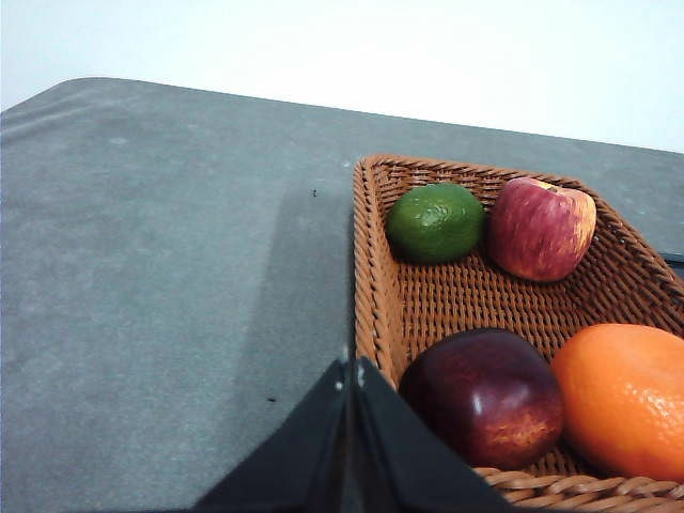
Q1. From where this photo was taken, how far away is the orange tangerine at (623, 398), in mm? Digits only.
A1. 205

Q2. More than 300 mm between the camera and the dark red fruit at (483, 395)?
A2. Nope

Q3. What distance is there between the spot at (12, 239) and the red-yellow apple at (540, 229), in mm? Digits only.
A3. 367

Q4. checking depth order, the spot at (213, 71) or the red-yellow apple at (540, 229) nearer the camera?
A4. red-yellow apple at (540, 229)

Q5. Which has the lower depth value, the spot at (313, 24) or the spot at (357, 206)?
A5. spot at (357, 206)

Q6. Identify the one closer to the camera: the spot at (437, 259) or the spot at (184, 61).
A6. spot at (437, 259)

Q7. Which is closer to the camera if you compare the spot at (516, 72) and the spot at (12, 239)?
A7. spot at (12, 239)

